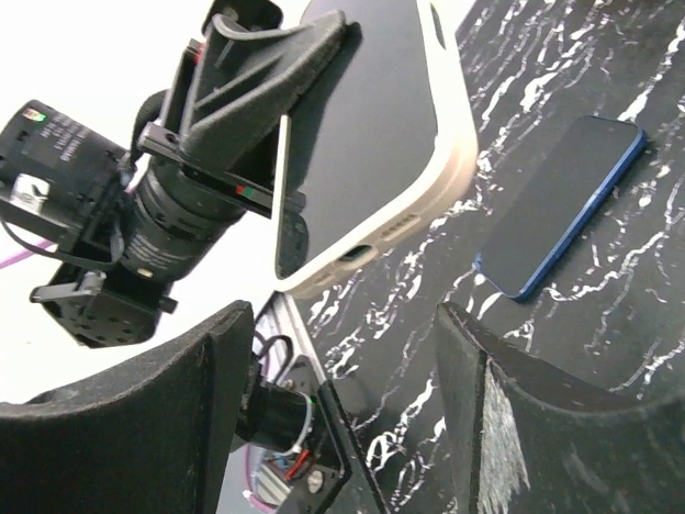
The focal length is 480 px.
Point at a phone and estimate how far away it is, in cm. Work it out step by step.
Location: (586, 163)
Endpoints: (494, 283), (619, 121)
Apparent size = √((619 - 494)² + (283 - 121)²) = 205 px
Real size ≈ 14.5 cm
Distance from the camera = focal length × real size / apparent size = 480 × 14.5 / 205 = 34.0 cm
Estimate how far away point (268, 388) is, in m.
0.468
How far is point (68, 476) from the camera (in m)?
0.053
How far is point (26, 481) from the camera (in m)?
0.050
